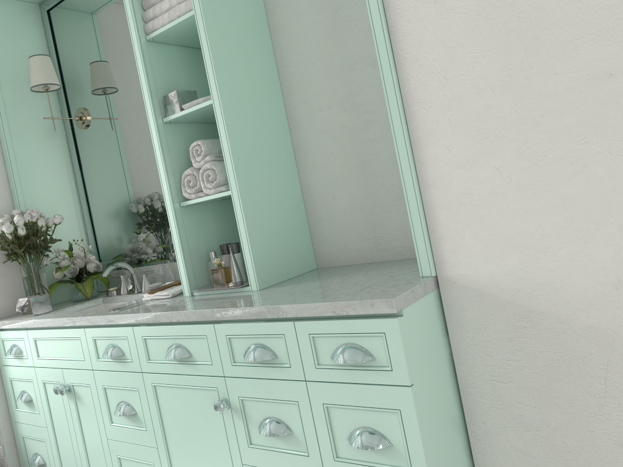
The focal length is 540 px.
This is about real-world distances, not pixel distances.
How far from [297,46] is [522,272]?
1511 mm

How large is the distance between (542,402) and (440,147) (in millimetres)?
873

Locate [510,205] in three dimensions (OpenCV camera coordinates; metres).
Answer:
(0.62, -0.02, 1.68)

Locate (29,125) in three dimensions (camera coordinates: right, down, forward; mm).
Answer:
(-1888, -571, 3609)

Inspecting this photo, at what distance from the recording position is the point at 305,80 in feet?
8.44

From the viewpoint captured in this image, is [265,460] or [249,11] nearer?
[265,460]

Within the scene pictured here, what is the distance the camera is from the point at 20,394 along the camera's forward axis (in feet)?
10.3

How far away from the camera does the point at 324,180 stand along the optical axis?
102 inches

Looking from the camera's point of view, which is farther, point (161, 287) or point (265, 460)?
point (161, 287)

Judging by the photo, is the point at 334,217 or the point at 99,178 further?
the point at 99,178

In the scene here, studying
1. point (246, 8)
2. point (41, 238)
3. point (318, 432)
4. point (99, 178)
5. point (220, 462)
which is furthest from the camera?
point (99, 178)

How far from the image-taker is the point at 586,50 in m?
1.50

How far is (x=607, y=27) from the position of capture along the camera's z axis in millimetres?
1464

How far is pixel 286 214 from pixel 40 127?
2.14m

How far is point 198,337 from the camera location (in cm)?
216

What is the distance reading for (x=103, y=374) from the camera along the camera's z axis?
2.61 m

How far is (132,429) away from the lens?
8.29 feet

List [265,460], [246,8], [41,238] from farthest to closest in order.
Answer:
[41,238], [246,8], [265,460]

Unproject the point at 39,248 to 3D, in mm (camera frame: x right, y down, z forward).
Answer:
(-1659, 229, 3286)

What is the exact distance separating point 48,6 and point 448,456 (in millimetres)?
3723

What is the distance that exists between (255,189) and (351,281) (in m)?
0.63

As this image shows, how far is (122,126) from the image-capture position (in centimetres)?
344

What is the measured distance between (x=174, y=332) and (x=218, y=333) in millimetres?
262
